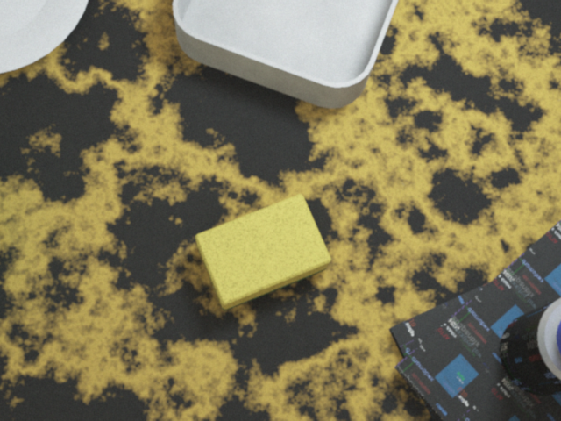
Question: Please give distance of the sponge at 262,252 from point 270,408.
Answer: About 14.1 centimeters.

Question: The sponge at 262,252 is how far from the camera?
Answer: I'd say 77.6 centimeters.

Question: Tell me the distance between point 408,352 and point 99,117.
Answer: Roughly 37.3 centimeters.

